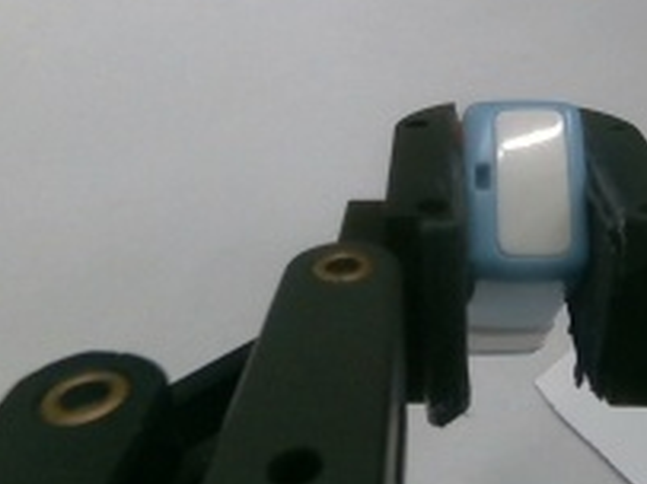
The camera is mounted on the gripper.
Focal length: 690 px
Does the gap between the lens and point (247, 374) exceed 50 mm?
yes
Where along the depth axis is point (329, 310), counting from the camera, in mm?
roughly 74 mm
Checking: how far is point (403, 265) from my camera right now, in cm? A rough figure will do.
roughly 9 cm
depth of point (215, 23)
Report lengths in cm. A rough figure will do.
roughly 31 cm
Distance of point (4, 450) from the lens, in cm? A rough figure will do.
roughly 6 cm
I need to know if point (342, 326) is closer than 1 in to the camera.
no
